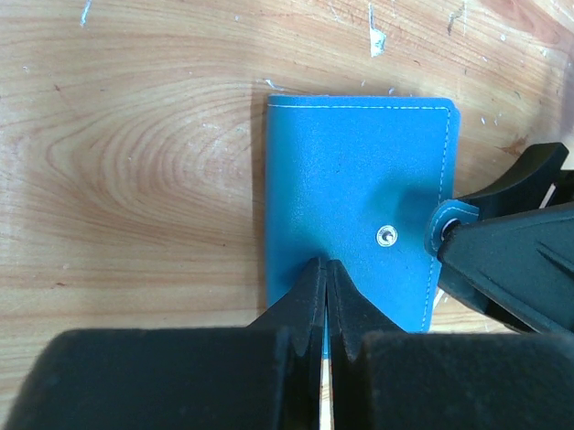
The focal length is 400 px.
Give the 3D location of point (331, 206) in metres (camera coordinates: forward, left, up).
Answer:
(0.142, -0.017, 0.003)

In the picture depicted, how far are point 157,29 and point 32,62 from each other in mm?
32

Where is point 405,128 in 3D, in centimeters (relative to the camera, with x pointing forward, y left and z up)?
(14.2, -4.4, 3.2)

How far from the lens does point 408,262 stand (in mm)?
159

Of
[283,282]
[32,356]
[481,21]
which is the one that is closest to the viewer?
[32,356]

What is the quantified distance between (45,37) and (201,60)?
39mm

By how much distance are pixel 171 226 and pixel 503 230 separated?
108mm

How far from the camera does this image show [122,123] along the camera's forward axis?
0.381ft

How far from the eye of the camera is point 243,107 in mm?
131

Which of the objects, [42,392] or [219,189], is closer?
[42,392]

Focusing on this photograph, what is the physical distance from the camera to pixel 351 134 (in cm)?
13.6

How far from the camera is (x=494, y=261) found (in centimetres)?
12.3

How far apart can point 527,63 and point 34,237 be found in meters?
0.229

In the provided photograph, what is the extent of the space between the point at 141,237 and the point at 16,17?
0.063 m

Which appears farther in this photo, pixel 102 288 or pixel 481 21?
pixel 481 21

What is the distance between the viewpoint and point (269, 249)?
0.142m

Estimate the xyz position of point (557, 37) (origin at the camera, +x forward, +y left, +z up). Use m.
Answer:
(0.203, -0.149, 0.099)

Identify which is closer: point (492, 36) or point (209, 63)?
point (209, 63)

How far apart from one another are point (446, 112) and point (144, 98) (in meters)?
0.106

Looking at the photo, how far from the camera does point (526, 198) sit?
0.611 ft

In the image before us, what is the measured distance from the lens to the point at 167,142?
12.3 cm

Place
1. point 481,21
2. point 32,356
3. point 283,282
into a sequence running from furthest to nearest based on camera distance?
point 481,21 > point 283,282 > point 32,356

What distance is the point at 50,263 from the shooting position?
0.117m
